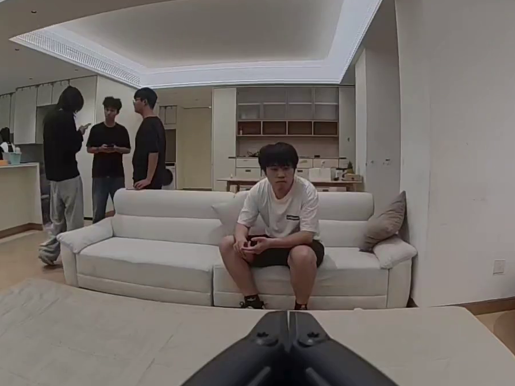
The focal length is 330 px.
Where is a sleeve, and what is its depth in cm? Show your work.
Pixel: (308, 212)
Endpoints: (309, 184), (309, 231)
Size in the image = 231 - 184 = 47 px
Real size ≈ 28.0 cm
Depth = focal length · real size / size in the image = 330 · 28.0 / 47 = 196.6 cm
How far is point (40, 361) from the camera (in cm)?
68.7
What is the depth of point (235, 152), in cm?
616.0
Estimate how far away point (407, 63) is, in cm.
215.3
